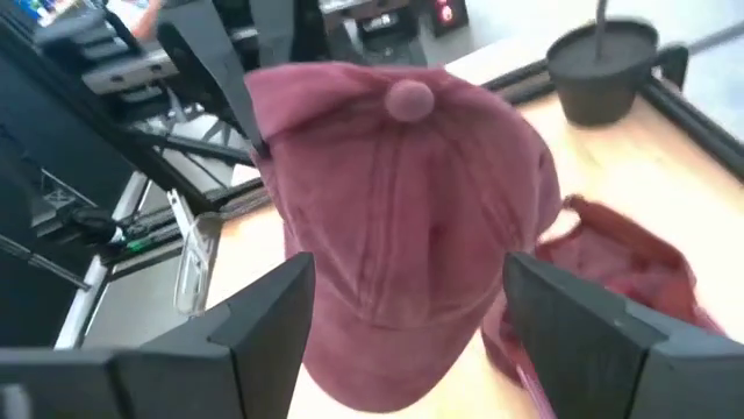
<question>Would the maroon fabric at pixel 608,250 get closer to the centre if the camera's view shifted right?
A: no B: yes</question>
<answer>B</answer>
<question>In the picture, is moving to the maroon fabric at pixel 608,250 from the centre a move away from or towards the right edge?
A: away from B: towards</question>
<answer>B</answer>
